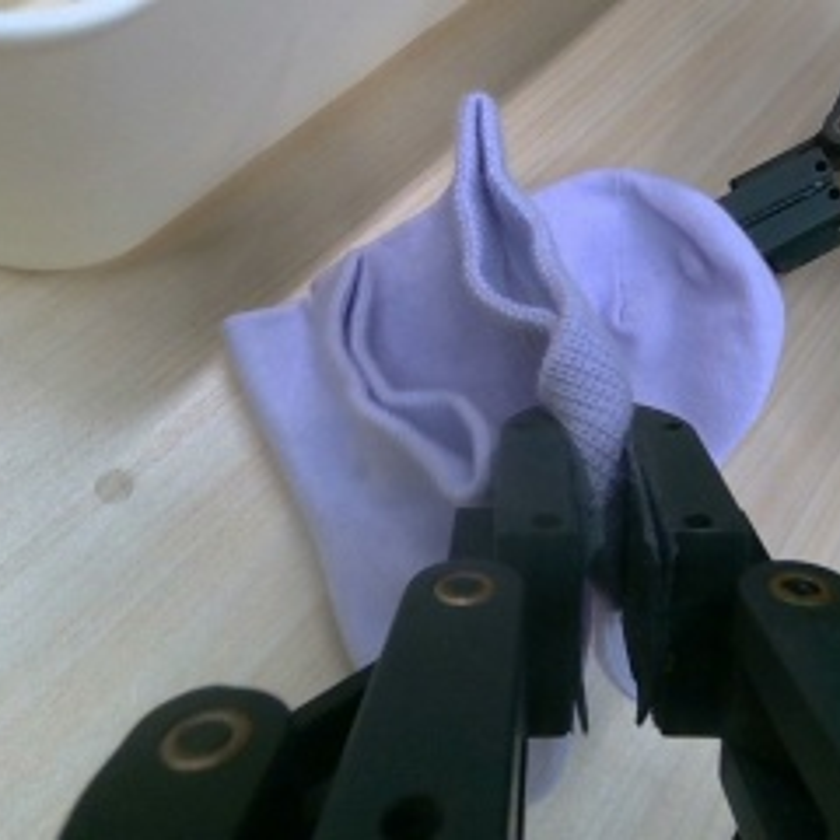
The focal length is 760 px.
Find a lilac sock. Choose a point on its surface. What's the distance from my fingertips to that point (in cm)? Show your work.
Where the fingertips would meet: pixel (583, 471), depth ≈ 11.4 cm
Lilac sock: pixel (512, 369), depth ≈ 11.1 cm
Ahead = object depth - fingertip depth = 11.1 - 11.4 = -0.3 cm
Right of the fingertips ≈ -1.0 cm
Down from the fingertips ≈ -1.5 cm
Straight-line distance = √(ahead² + right² + down²) = √((-0.3)² + (-1.0)² + (-1.5)²) = 1.8 cm
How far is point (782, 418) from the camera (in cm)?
21.2
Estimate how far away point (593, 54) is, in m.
0.215
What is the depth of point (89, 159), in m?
0.107
